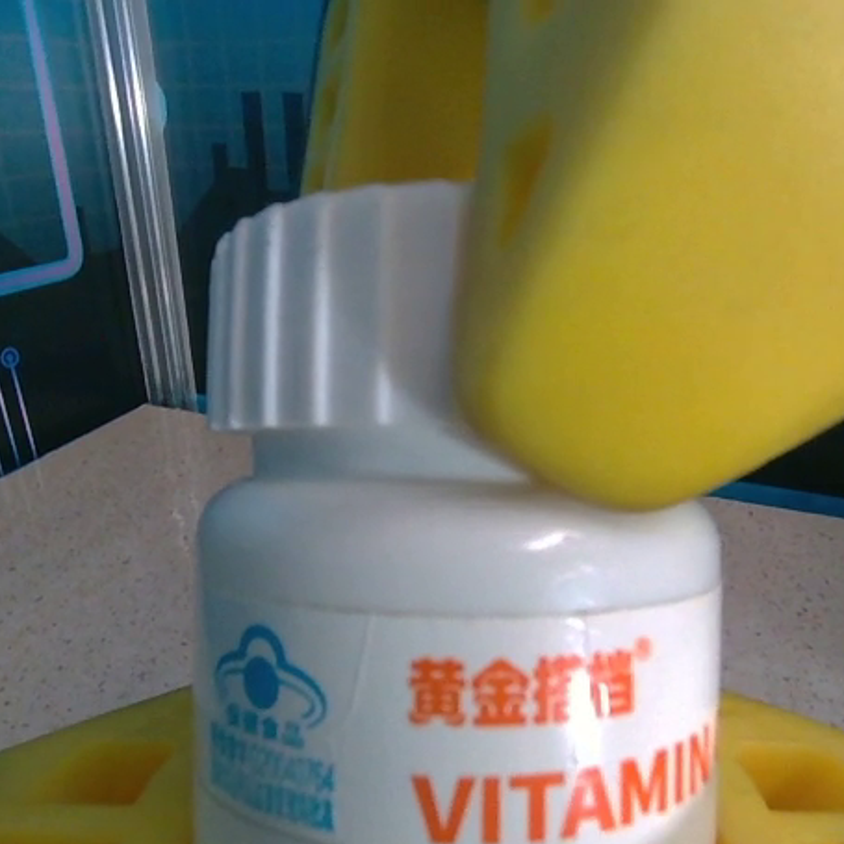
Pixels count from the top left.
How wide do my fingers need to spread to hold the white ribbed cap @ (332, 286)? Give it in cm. 1.5cm.
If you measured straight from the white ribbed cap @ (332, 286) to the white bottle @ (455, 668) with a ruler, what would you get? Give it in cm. 2.6cm.
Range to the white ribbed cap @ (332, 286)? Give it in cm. 4.7cm.
